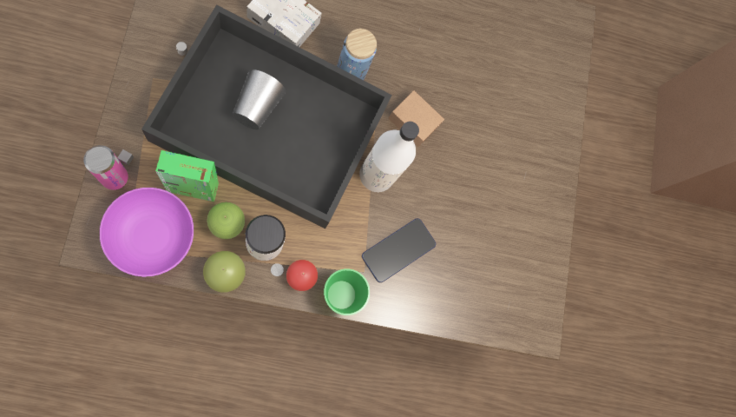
Input: The box @ (187, 175) is how far from the camera? Reply in plain English.
Output: 1.14 m, roughly.
Input: Tell me how far into the scene the can @ (265, 237) sits, measured from the camera. Reply in plain English.
Output: It's roughly 1.19 m from the lens.
Input: Could you estimate how far point (405, 347) is from the camera? Reply in plain English.
Output: About 2.21 m.
Input: What's the distance from my viewpoint to the cup @ (258, 99)? Reply in plain English.
Output: About 1.28 m.
